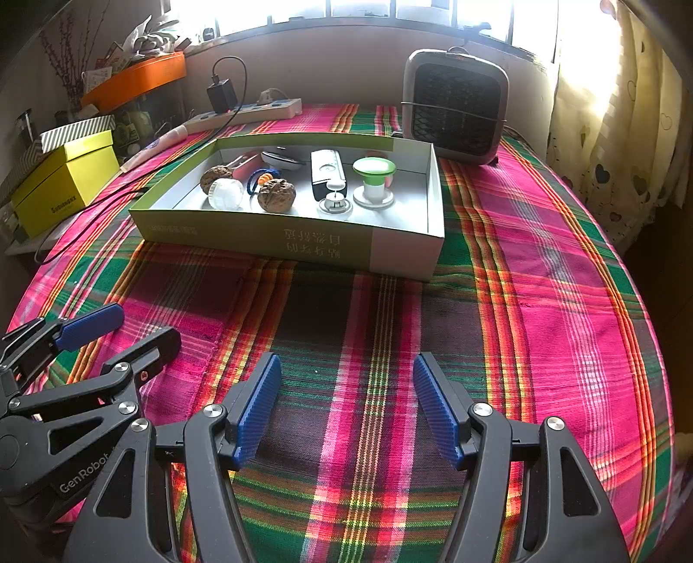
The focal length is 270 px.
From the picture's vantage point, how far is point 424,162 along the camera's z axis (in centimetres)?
23.0

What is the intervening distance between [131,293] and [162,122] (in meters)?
0.564

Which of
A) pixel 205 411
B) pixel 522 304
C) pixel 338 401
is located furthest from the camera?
pixel 522 304

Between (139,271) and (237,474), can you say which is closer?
(237,474)

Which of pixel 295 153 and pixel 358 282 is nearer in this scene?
pixel 358 282

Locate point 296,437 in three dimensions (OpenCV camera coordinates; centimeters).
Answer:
(-2.1, 6.4, 10.3)

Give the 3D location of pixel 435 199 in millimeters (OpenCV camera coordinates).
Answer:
(63, -63, 169)

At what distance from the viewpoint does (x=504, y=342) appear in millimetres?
128

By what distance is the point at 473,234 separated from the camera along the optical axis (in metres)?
0.184

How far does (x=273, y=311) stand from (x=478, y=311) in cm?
11.8

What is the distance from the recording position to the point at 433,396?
0.288 ft

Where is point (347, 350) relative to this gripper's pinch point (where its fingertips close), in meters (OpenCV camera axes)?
(0.000, -0.007, 0.001)

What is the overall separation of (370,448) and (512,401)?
0.247 feet

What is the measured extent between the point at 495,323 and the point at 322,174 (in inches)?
6.42

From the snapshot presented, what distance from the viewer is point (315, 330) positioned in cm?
13.8

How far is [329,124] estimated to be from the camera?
35.8cm

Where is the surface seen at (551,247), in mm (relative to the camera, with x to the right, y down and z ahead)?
(179, -38, 177)

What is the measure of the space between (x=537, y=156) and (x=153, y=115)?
0.806 m

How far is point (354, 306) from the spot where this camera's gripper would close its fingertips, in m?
0.033

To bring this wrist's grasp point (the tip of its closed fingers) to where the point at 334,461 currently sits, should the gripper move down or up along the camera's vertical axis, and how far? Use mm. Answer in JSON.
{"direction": "down", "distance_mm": 36}

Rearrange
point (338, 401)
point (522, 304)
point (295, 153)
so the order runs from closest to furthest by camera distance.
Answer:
point (338, 401) < point (522, 304) < point (295, 153)

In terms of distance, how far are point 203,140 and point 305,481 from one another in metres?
0.503

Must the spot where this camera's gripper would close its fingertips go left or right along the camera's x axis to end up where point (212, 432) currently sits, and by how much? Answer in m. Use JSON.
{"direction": "left", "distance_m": 0.040}

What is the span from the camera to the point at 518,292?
5.86 inches

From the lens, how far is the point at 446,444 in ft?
0.234

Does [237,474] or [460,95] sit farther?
[460,95]

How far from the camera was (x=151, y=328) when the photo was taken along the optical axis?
13.7 centimetres
